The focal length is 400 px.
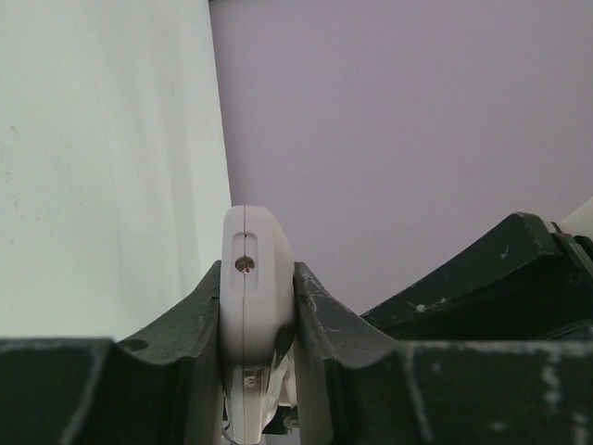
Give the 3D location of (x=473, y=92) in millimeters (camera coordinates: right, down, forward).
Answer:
(354, -262, 823)

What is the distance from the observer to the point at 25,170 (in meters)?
0.288

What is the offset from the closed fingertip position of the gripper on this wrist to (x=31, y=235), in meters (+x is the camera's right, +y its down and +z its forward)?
(-0.187, -0.010, 0.137)

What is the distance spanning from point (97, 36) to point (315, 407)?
460mm

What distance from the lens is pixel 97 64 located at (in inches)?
15.86

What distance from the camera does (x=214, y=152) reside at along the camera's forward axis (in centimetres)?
76.7

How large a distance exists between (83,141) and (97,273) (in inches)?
4.96

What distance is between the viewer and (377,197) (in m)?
0.840

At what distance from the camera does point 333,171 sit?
33.60 inches

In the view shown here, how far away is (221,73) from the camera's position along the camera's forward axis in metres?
0.896

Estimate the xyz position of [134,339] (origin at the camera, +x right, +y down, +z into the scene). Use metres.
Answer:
(-0.033, 0.024, 0.078)

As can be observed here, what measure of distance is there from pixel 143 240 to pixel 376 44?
66.3 centimetres

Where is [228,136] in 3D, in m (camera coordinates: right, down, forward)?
(-0.154, -0.192, 0.886)

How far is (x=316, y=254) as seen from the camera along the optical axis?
0.851 meters

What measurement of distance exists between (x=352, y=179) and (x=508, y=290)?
698mm

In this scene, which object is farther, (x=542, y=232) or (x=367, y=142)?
(x=367, y=142)

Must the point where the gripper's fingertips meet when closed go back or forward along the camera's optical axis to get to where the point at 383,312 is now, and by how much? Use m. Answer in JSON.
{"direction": "forward", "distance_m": 0.027}

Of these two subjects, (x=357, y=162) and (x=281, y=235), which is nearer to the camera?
(x=281, y=235)

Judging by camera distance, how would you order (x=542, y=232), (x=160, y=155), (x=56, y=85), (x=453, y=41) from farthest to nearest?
(x=453, y=41) → (x=160, y=155) → (x=56, y=85) → (x=542, y=232)

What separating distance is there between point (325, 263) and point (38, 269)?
617mm

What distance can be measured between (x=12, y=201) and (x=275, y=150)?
0.637 m

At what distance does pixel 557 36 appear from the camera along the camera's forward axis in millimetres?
806

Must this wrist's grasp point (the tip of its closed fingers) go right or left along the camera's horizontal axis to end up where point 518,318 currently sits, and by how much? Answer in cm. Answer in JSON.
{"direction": "right", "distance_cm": 9.9}

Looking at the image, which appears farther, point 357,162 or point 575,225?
point 357,162

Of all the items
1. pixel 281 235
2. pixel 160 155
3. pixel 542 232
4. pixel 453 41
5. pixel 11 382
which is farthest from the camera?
pixel 453 41

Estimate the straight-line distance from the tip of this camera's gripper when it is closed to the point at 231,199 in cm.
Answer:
74.6

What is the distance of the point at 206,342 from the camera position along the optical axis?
3.15 inches
